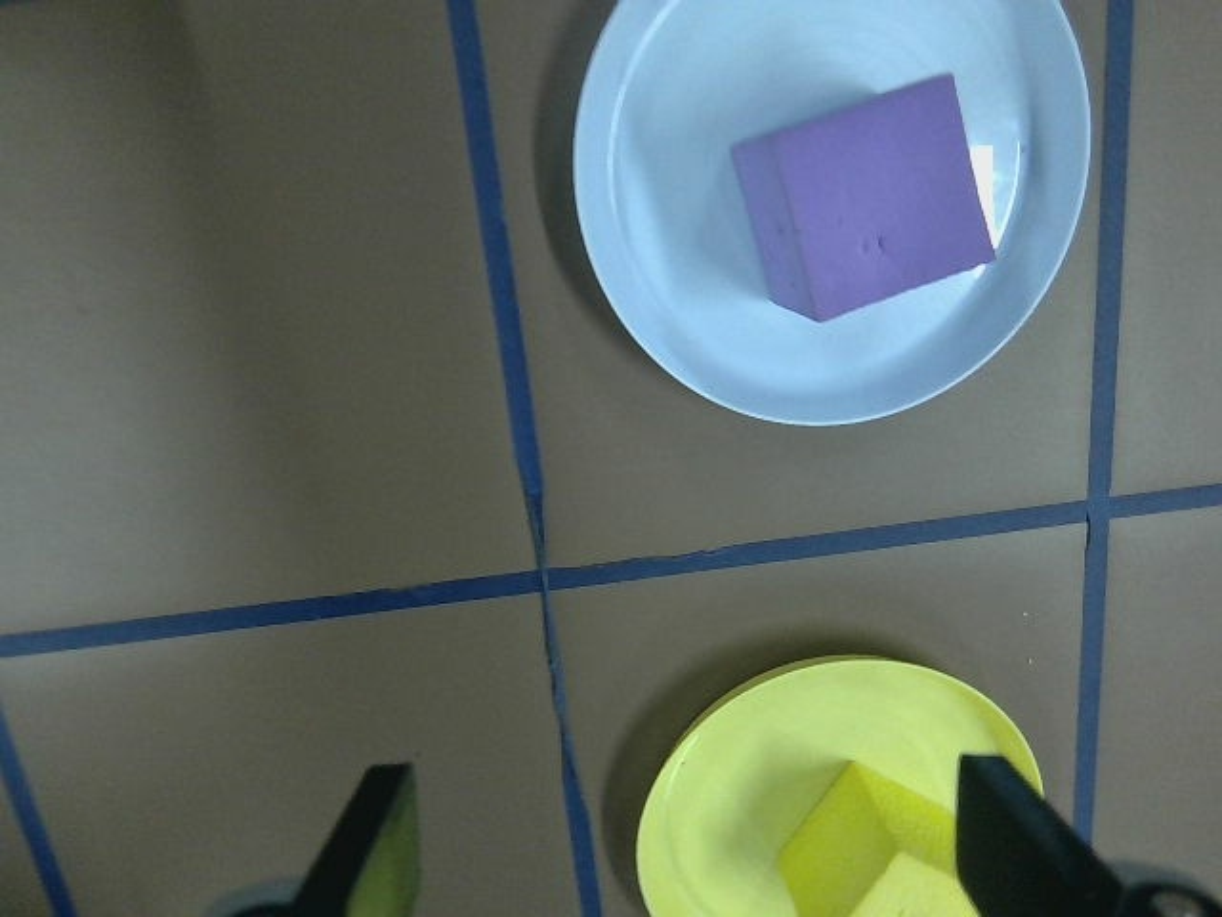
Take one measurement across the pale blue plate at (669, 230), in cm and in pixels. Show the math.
Actual size ≈ 19.1 cm
Edge pixels: (579, 212), (1079, 212)
Size in the image = 1079 - 579 = 500 px
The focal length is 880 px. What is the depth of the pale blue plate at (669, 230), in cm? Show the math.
Distance from the camera = focal length * actual size / size in the image = 880 * 19.1 / 500 = 33.6 cm
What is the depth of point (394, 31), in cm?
31.7
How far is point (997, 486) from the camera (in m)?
0.380
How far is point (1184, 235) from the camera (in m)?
0.354
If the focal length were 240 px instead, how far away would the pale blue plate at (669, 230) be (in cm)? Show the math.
Distance from the camera = focal length * actual size / size in the image = 240 * 19.1 / 500 = 9.2 cm
